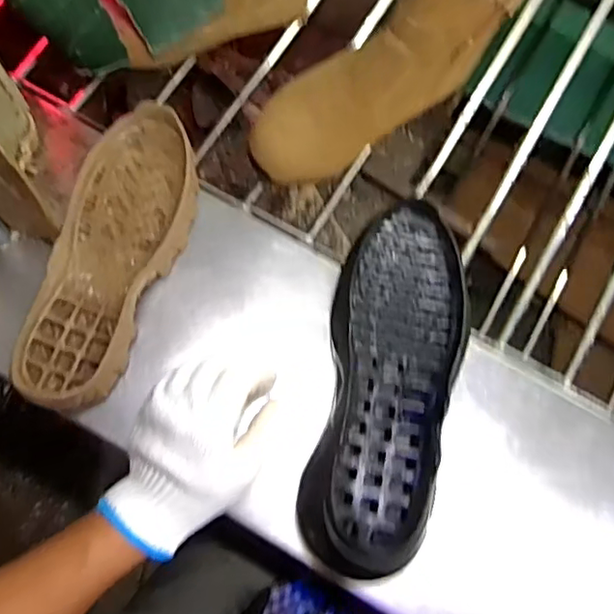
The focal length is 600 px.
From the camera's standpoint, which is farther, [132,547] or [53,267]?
[53,267]

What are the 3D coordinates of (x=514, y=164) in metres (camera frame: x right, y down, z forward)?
(0.215, -0.147, 0.634)

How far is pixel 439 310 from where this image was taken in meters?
0.53

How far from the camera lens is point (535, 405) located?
53.3 centimetres

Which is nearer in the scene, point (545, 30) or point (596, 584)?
point (596, 584)

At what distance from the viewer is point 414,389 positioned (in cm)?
50.9

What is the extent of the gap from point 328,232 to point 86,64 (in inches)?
14.71

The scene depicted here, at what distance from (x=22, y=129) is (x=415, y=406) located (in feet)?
1.36

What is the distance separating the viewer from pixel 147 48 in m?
0.58

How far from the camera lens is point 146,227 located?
534mm

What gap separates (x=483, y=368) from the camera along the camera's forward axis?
1.751 feet

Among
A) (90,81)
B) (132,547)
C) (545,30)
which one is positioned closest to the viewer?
(132,547)

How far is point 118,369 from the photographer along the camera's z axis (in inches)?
19.31

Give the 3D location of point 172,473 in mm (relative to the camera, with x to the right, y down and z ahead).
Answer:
(-98, 121, 429)

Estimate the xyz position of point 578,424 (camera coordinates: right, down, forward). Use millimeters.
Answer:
(236, 103, 532)

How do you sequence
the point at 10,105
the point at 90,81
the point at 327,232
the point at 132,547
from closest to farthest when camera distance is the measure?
1. the point at 132,547
2. the point at 10,105
3. the point at 90,81
4. the point at 327,232

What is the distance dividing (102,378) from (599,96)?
89.9 centimetres

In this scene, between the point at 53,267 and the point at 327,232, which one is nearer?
the point at 53,267

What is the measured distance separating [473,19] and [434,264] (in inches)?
8.22

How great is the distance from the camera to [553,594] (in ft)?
1.64

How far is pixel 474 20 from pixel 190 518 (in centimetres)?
46.8

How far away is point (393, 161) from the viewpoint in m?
0.87

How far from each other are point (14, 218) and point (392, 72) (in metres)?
0.36
